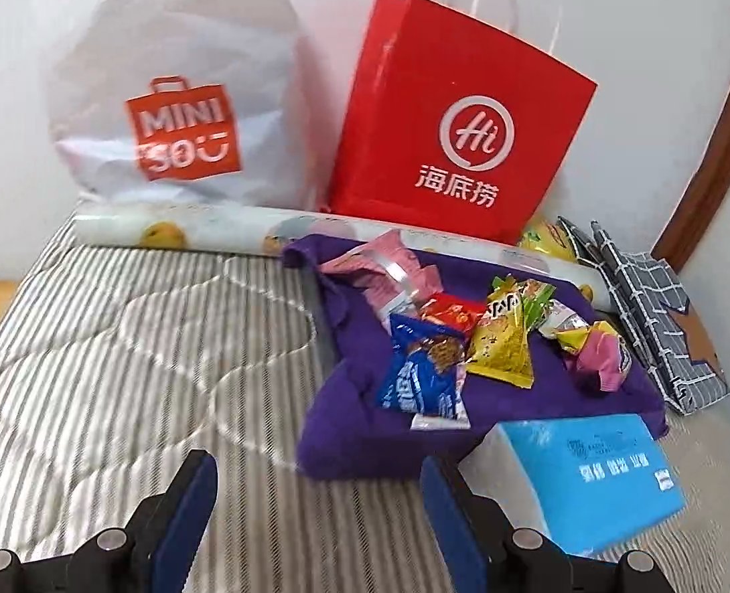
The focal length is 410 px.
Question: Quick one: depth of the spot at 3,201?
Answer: About 40.0 cm.

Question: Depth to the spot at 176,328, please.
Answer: Around 27.2 cm.

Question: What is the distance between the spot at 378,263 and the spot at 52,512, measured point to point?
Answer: It comes to 27.9 cm.

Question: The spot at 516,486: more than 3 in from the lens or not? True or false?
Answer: True

